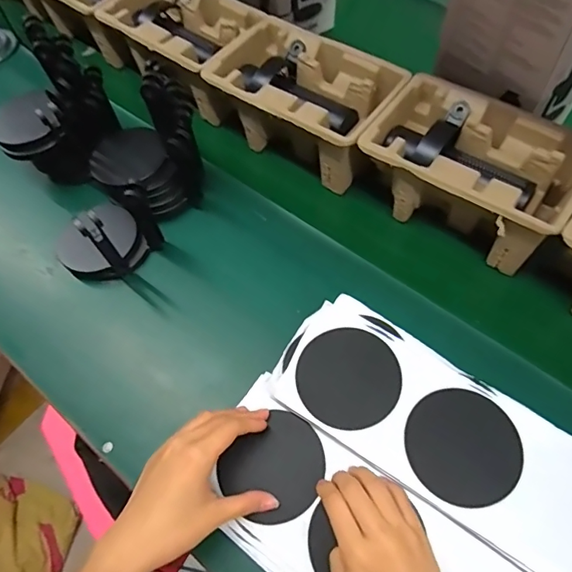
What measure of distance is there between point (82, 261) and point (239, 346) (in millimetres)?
210

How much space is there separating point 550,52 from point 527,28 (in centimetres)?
3.5

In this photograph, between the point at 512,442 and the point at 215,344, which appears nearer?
the point at 512,442

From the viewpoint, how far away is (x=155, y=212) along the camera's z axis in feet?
1.906

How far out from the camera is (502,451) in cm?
38.7

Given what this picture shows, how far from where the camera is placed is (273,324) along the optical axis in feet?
1.778

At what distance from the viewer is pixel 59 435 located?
0.730m

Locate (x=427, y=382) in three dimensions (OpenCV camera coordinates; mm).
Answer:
(127, 87, 418)

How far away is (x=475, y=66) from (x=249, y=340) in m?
0.437

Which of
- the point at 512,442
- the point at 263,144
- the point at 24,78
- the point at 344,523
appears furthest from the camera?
the point at 24,78

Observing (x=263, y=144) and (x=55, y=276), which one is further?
(x=263, y=144)

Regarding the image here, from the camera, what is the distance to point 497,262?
1.756 feet

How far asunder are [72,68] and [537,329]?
2.046 ft

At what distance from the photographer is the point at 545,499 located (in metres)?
0.399

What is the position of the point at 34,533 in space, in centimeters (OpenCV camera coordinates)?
(-57.6, 56.7, 106.6)

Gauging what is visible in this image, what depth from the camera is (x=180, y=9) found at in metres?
0.681

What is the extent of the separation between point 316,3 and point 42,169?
0.485m

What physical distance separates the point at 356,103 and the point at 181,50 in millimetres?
241

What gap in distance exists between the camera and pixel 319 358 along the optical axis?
0.438 metres

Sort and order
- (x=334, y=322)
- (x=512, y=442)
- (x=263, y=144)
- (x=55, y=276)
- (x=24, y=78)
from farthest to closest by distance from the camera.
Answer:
(x=24, y=78)
(x=263, y=144)
(x=55, y=276)
(x=334, y=322)
(x=512, y=442)

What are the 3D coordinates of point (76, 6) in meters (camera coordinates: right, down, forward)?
(-0.310, -0.414, 0.690)

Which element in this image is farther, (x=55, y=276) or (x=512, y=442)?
(x=55, y=276)

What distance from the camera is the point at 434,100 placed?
0.552 metres
